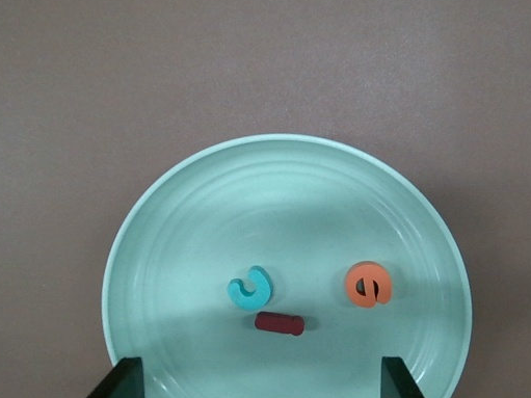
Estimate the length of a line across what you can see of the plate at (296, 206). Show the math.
True size ≈ 19.4 cm
Edges: (103, 296), (470, 296)
Size in pixels = 470 - 103 = 367 px
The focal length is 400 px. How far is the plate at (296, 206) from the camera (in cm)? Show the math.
Depth = focal length · true size / size in pixels = 400 · 19.4 / 367 = 21.1 cm
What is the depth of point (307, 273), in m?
0.233
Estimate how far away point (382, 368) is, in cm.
14.2
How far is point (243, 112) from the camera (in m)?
0.227
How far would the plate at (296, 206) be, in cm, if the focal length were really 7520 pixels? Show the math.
Depth = focal length · true size / size in pixels = 7520 · 19.4 / 367 = 397.5 cm
